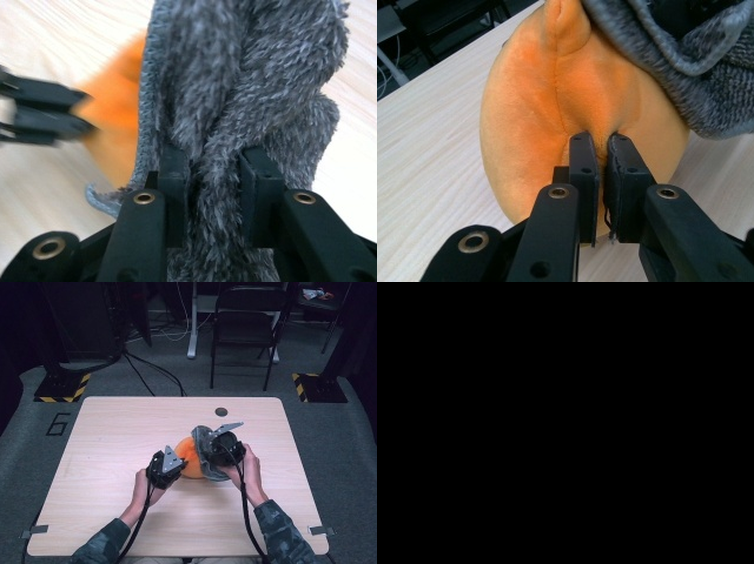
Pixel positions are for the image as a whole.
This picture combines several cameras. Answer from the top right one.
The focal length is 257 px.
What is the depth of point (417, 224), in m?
0.215
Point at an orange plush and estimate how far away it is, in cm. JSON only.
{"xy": [526, 117], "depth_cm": 10.9}
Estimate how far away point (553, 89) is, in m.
0.111
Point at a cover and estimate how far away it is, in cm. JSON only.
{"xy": [708, 70], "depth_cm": 11.9}
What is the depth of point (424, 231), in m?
0.210
